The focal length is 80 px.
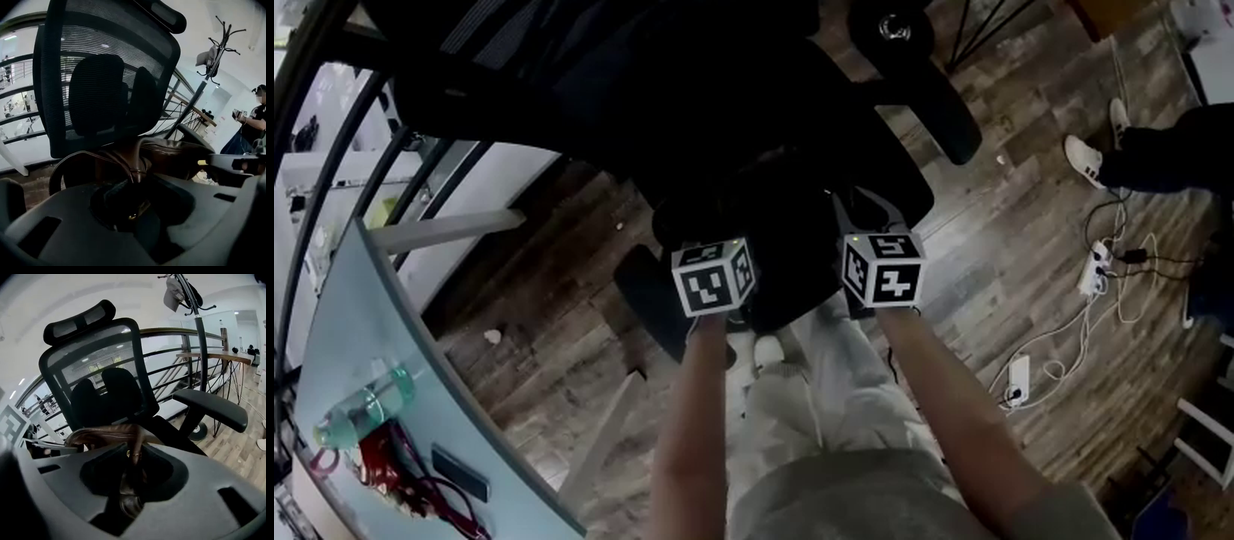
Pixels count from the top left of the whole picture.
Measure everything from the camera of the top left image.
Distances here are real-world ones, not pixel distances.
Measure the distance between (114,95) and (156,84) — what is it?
7.42 inches

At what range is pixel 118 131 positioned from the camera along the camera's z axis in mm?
285

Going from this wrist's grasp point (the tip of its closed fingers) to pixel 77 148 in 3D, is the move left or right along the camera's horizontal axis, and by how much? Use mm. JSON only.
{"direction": "left", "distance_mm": 177}

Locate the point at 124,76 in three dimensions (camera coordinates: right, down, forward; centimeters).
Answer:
(-2.6, -15.9, 19.2)

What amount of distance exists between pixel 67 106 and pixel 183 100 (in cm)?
84.0

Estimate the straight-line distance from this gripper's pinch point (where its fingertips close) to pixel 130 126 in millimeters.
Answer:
219

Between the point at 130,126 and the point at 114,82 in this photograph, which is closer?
the point at 114,82

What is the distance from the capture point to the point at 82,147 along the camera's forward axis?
8.44 inches

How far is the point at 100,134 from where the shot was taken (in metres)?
0.235

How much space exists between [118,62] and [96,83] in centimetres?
8.0

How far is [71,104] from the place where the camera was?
143 mm

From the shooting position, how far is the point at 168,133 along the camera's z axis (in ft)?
2.568

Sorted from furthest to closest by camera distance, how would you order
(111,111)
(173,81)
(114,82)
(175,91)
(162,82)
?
(175,91) > (173,81) > (162,82) > (111,111) > (114,82)

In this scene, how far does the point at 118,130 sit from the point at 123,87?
0.141 meters

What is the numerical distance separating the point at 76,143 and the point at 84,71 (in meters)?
0.180

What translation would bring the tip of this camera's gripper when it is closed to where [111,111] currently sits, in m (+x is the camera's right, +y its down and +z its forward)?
(-0.080, -0.117, 0.114)

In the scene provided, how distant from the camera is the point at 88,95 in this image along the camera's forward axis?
161 millimetres

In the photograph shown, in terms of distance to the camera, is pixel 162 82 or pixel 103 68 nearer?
pixel 103 68

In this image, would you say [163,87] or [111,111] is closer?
[111,111]

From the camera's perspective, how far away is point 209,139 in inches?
72.45

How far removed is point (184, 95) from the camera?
1229mm

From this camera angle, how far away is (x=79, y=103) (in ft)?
0.513

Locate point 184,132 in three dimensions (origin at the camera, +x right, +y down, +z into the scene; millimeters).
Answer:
(241, -1, 326)

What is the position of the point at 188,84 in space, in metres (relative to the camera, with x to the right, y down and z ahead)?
(0.914, -0.834, 1.005)

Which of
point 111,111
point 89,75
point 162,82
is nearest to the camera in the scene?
point 89,75

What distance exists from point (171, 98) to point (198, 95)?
0.633m
